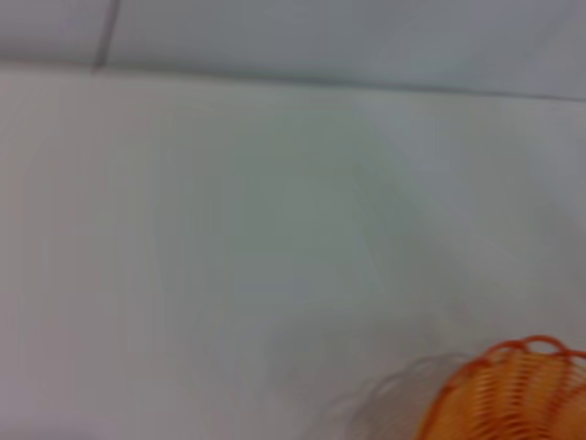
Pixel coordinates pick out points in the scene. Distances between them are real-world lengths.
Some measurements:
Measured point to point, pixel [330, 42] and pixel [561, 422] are 293 mm apart.
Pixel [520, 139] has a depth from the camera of 543 mm.
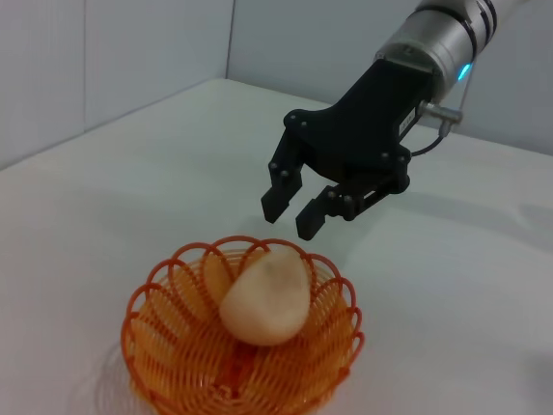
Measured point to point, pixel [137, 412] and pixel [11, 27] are 369 mm apart.
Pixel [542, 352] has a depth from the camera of 458 mm.
